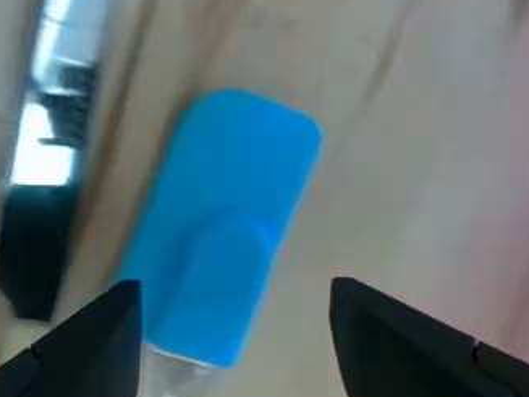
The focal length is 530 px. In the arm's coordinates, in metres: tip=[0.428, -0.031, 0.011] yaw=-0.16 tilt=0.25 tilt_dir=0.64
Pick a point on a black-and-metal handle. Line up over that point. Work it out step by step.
Black-and-metal handle: pixel (41, 206)
Where the gripper would land: (234, 289)
Offset right in the picture ~ -0.043 m
Offset up in the picture ~ 0.019 m
Picture right, in the arm's axes = (cos(yaw), sin(yaw)) = (cos(-0.16), sin(-0.16)) = (0.987, -0.159)
Picture up, in the arm's axes = (-sin(yaw), cos(yaw)) = (0.159, 0.987)
Move = offset right * picture right + offset up * picture up = -0.043 * (0.987, -0.159) + 0.019 * (0.159, 0.987) = (-0.039, 0.026) m
New position = tip + move = (0.428, -0.031) + (-0.039, 0.026) = (0.389, -0.005) m
Distance to move = sqrt((-0.039)**2 + 0.026**2) = 0.047 m
Lined up to begin with (within 0.02 m)? 0.047 >= 0.02, so no
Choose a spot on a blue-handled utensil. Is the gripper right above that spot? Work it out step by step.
Blue-handled utensil: pixel (224, 229)
Where the gripper would land: (234, 289)
Offset right in the picture ~ -0.003 m
Offset up in the picture ~ 0.015 m
Picture right, in the arm's axes = (cos(yaw), sin(yaw)) = (cos(-0.16), sin(-0.16)) = (0.987, -0.159)
Picture up, in the arm's axes = (-sin(yaw), cos(yaw)) = (0.159, 0.987)
Move = offset right * picture right + offset up * picture up = -0.003 * (0.987, -0.159) + 0.015 * (0.159, 0.987) = (-0.001, 0.015) m
New position = tip + move = (0.428, -0.031) + (-0.001, 0.015) = (0.427, -0.016) m
Distance to move = sqrt((-0.001)**2 + 0.015**2) = 0.015 m
Lined up (within 0.02 m)? 0.015 < 0.02, so yes
